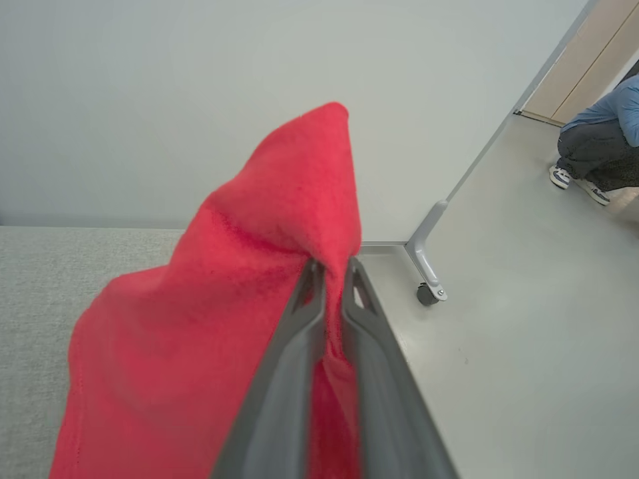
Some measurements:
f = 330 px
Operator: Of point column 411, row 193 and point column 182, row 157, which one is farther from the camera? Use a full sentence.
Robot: Of point column 182, row 157 and point column 411, row 193, the one with the larger depth is point column 411, row 193.
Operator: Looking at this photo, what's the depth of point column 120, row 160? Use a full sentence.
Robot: Judging by eye, point column 120, row 160 is 53.1 cm from the camera.
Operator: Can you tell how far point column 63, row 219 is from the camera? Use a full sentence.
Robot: From where the picture was taken, point column 63, row 219 is about 56.9 cm away.
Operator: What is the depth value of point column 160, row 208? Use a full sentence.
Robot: Point column 160, row 208 has a depth from the camera of 61.1 cm.
